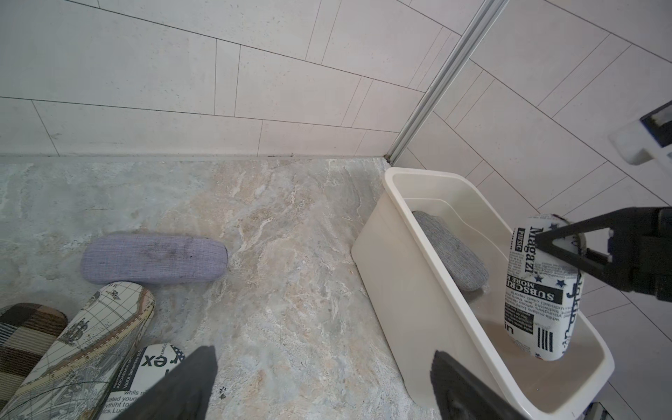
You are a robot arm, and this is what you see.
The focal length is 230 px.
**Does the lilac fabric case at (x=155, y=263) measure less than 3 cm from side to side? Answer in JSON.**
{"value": false}

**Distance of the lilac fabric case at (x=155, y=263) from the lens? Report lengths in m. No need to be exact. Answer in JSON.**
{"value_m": 0.29}

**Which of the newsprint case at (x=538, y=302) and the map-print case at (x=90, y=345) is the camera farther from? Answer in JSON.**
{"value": "newsprint case"}

